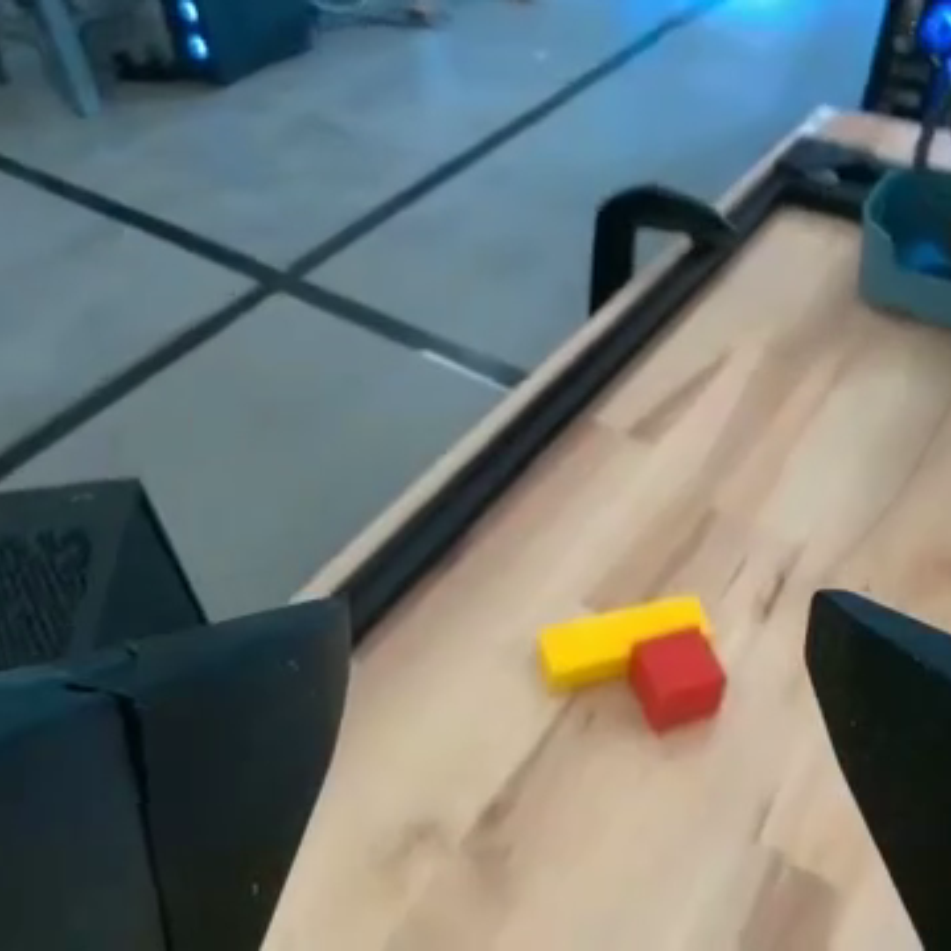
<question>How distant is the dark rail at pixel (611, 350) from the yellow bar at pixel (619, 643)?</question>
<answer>It's about 8.7 inches.</answer>
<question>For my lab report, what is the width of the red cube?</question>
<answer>Probably around 1.5 inches.</answer>
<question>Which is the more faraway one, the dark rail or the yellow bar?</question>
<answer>It's the dark rail.</answer>
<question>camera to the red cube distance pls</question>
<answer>Somewhere near 13.8 inches.</answer>
